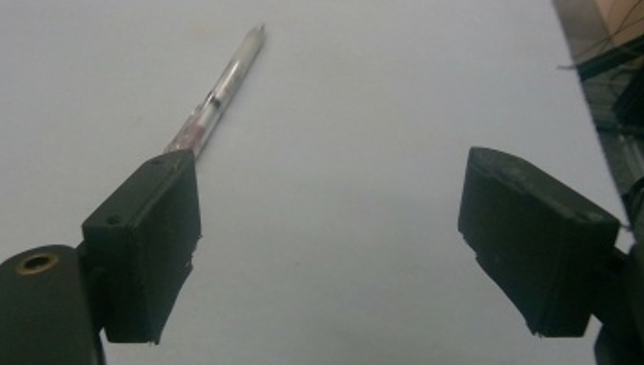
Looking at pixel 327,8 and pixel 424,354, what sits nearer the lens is pixel 424,354.
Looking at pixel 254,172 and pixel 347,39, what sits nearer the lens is pixel 254,172.
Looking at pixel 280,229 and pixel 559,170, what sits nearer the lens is pixel 280,229.
